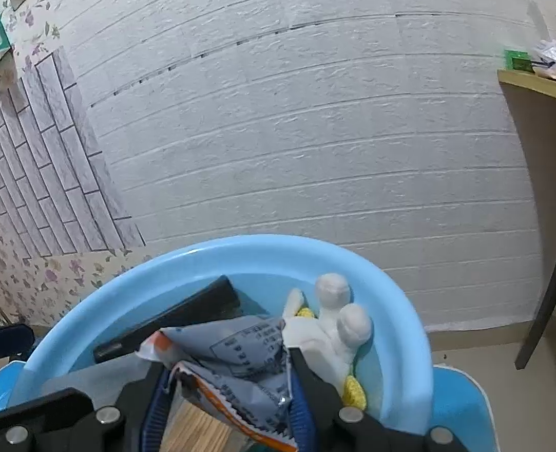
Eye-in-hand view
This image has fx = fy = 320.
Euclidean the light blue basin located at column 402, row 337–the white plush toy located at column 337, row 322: 4.4 centimeters
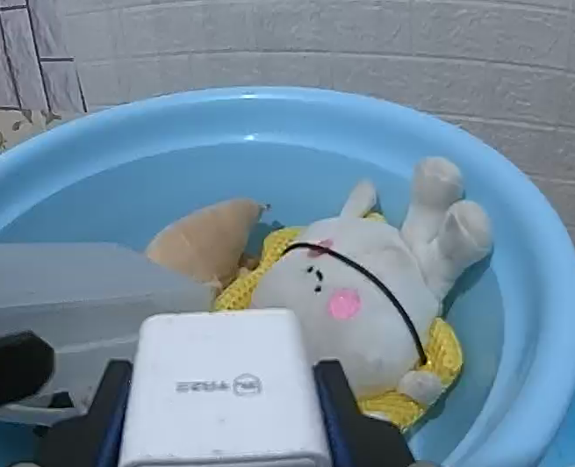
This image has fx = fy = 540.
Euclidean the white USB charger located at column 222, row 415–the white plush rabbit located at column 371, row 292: 11.2 centimeters
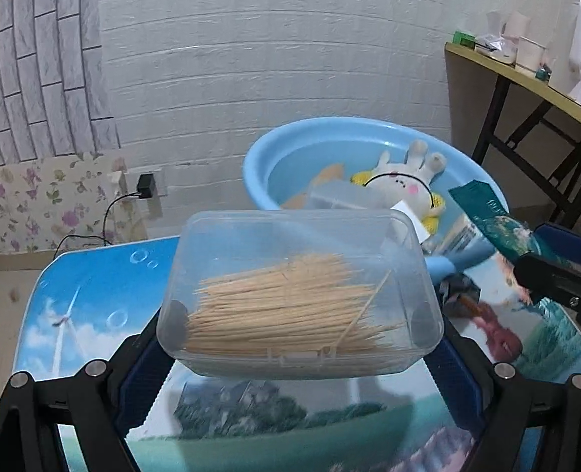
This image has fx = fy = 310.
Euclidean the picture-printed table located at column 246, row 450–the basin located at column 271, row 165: 25.6 centimeters
